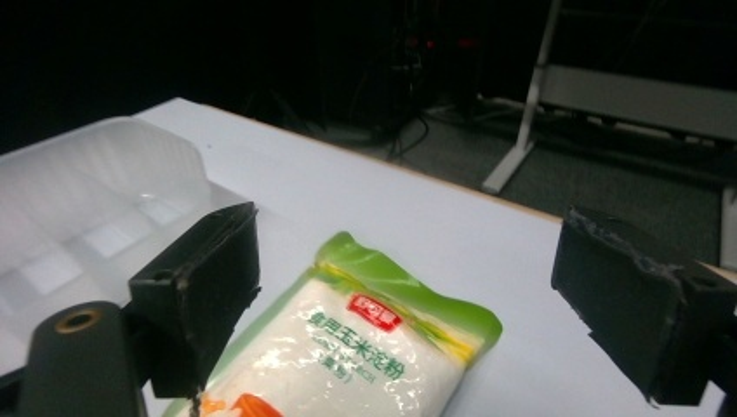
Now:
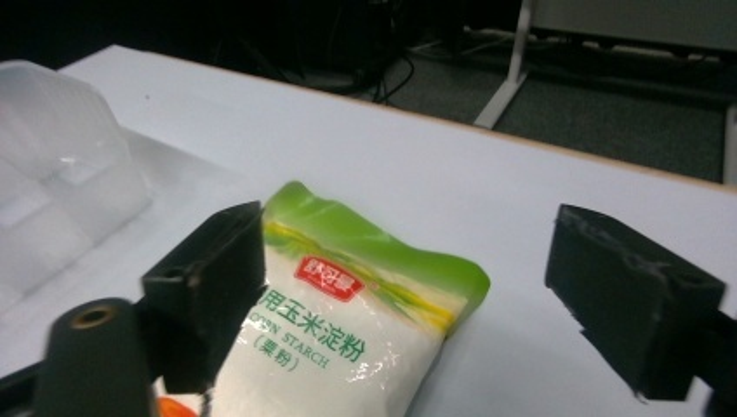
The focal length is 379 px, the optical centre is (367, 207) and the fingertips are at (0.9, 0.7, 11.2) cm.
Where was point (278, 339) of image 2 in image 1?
[336, 357]
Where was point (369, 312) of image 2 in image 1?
[407, 342]
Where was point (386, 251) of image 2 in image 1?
[418, 294]
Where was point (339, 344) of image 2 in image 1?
[384, 365]
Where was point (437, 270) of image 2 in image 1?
[459, 314]
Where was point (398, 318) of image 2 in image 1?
[430, 349]
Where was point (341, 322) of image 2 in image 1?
[385, 348]
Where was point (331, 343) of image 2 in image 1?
[377, 363]
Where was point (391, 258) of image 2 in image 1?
[422, 300]
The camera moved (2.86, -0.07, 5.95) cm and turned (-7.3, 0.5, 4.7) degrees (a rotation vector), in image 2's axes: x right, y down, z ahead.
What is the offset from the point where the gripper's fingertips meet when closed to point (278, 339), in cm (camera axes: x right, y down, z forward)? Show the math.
Match in image 1: (336, 357)
Lens distortion: small
With the camera's turn undone = (336, 357) rotated by (7.3, -0.5, -4.7) degrees = (344, 306)
Parallax in x = 344 − 278 = 66 px
Pixels from centre = 344 − 367 = -23 px
Depth = (focal length × move right − pixels from centre × move ahead) / parallax = (379 × 2.86 − (-23) × 5.95) / 66 = (1083.94 − (-136.85)) / 66 = 1220.79 / 66 = 18.5 cm
Right of the camera = (x − centre x) × depth / focal length = (278 − 367) × 18.5 / 379 = -4.3 cm
Down from the camera = (y − centre y) × depth / focal length = (339 − 207) × 18.5 / 379 = 6.4 cm
Offset = (right, down, depth) − fingertips = (-4.3, 6.4, 18.5) − (0.9, 0.7, 11.2) = (-5.2, 5.7, 7.3) cm
Between the fingers? no
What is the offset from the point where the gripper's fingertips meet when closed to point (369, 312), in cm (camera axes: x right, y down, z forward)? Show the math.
Match in image 1: (407, 342)
Lens distortion: small
With the camera's turn undone = (407, 342) rotated by (7.3, -0.5, -4.7) degrees = (411, 286)
Parallax in x = 411 − 369 = 42 px
Pixels from centre = 411 − 367 = 44 px
Depth = (focal length × move right − pixels from centre × move ahead) / parallax = (379 × 2.86 − 44 × 5.95) / 42 = (1083.94 − 261.8) / 42 = 822.14 / 42 = 19.6 cm
Right of the camera = (x − centre x) × depth / focal length = (369 − 367) × 19.6 / 379 = 0.1 cm
Down from the camera = (y − centre y) × depth / focal length = (312 − 207) × 19.6 / 379 = 5.4 cm
Offset = (right, down, depth) − fingertips = (0.1, 5.4, 19.6) − (0.9, 0.7, 11.2) = (-0.8, 4.7, 8.4) cm
Between the fingers? no
